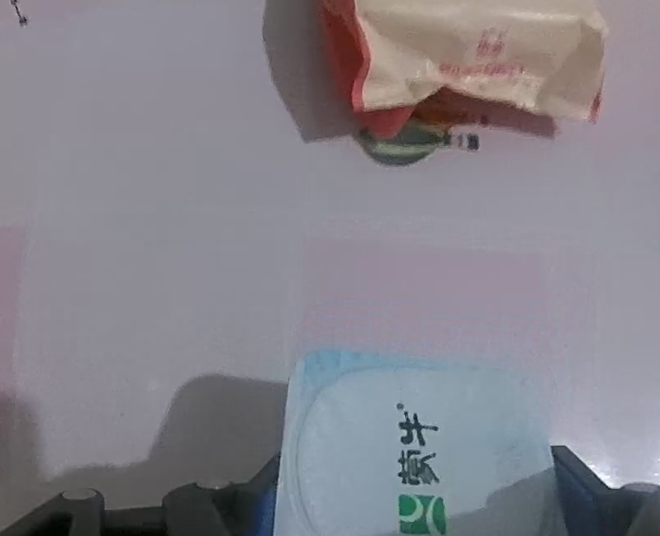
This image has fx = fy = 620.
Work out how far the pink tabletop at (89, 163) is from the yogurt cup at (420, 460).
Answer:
Around 18.3 cm.
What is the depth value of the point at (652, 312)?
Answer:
Around 22.6 cm.
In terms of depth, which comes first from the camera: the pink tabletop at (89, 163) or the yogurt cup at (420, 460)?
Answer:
The yogurt cup.
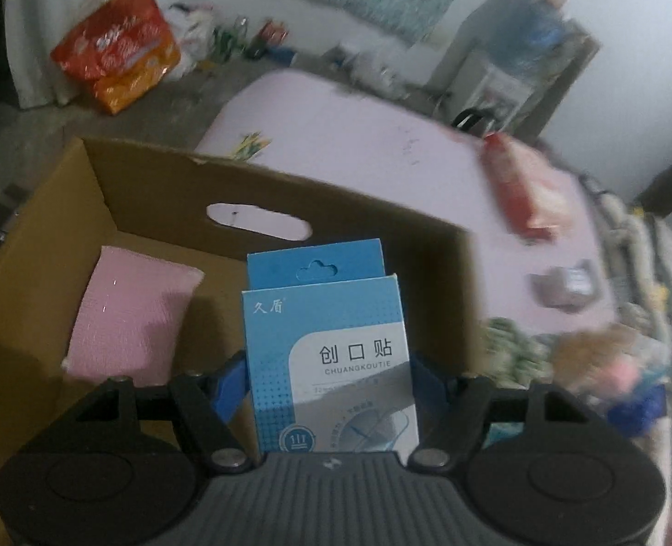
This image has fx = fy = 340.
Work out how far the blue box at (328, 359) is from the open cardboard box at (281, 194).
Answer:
Around 12.9 cm.
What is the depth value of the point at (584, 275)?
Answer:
Around 36.1 cm.
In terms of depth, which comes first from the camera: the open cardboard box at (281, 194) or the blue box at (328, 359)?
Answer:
The blue box.
